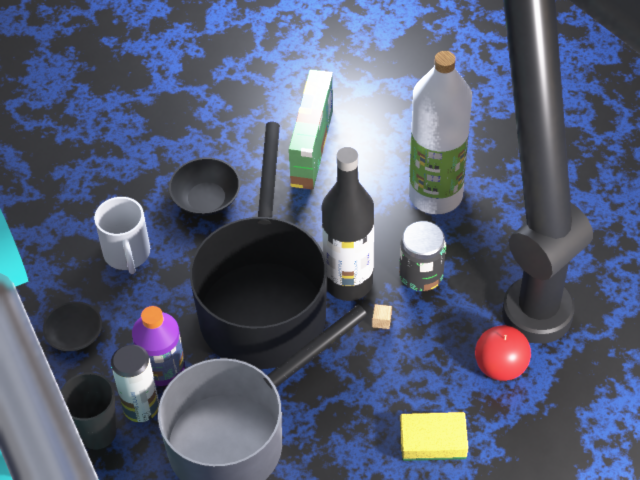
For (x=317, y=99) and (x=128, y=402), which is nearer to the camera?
(x=128, y=402)

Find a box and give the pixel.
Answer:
(311,129)

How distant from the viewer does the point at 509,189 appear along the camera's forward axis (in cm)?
230.5

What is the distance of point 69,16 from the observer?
2564 mm

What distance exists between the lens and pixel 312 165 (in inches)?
89.08

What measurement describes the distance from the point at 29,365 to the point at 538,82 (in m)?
0.725

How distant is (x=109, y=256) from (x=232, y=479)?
448 mm

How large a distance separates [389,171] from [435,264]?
25.4 centimetres

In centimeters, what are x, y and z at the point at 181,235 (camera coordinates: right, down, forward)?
(-22.0, -0.7, 226.3)

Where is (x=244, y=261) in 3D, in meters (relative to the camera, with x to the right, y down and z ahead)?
(-0.117, 0.033, 2.211)

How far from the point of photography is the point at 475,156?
7.702ft

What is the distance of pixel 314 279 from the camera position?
2.181 metres

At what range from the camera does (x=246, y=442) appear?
2.034 metres

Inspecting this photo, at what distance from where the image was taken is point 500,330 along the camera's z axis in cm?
205.8

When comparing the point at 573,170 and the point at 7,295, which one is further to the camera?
the point at 573,170

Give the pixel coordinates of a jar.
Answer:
[422,256]

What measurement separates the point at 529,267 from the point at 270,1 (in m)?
0.835

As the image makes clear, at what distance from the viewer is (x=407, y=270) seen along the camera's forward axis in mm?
2155

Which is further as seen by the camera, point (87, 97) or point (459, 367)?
point (87, 97)
